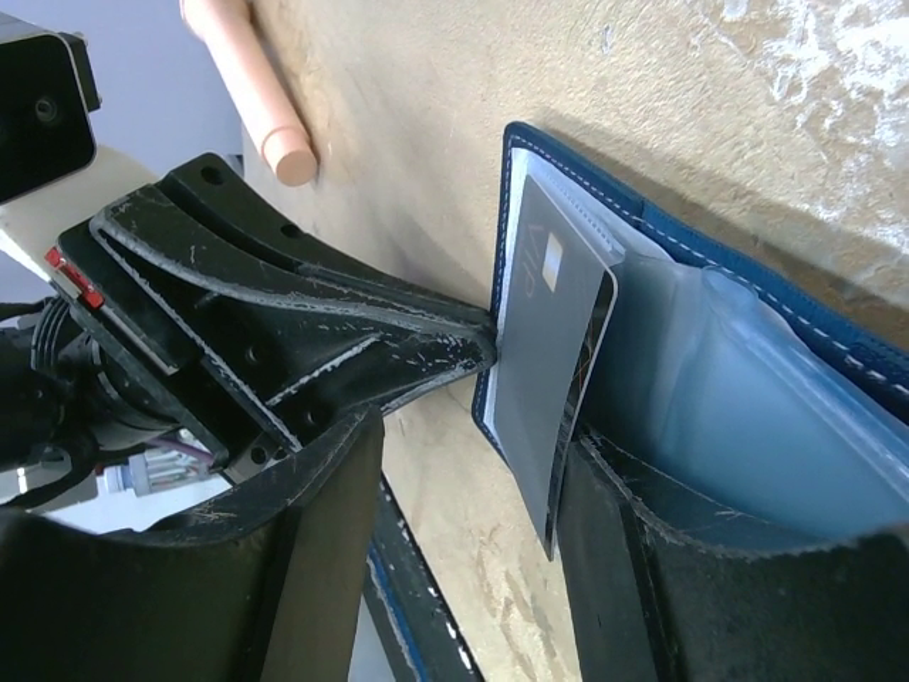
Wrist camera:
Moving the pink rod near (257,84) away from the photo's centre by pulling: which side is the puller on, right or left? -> Left.
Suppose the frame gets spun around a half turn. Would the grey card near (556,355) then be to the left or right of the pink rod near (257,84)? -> Left.
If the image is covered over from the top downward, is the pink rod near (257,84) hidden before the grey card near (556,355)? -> Yes.
